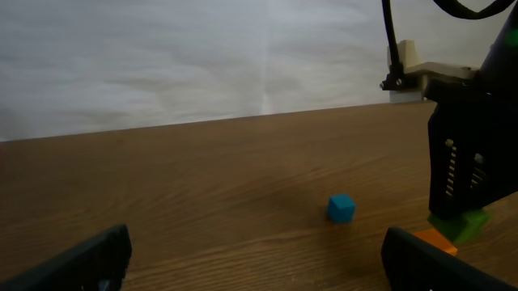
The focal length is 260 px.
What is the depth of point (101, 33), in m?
0.50
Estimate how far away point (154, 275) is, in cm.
28.1
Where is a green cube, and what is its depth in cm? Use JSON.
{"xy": [463, 224], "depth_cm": 19.3}
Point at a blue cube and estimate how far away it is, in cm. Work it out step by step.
Pixel: (340, 207)
Endpoints: (341, 194), (341, 223)
Apparent size = 223 − 194 = 29 px
Real size ≈ 3.9 cm
Distance = focal length × real size / apparent size = 260 × 3.9 / 29 = 35.0 cm
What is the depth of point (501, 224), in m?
0.36
